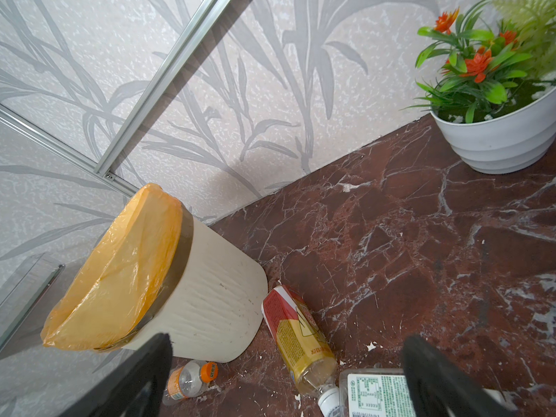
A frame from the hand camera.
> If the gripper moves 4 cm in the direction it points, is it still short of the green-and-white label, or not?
Yes.
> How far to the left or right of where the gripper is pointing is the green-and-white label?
10.9 cm right.
